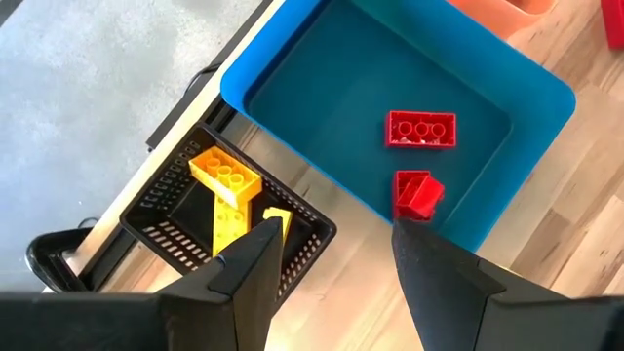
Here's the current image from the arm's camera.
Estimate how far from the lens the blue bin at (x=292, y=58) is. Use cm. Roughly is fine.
33 cm
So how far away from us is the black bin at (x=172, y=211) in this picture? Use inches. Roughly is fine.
12 in
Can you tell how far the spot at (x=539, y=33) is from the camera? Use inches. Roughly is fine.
13 in
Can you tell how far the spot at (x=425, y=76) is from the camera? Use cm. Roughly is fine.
34 cm
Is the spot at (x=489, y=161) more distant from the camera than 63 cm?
nope
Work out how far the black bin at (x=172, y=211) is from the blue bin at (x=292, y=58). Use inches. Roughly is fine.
8 in
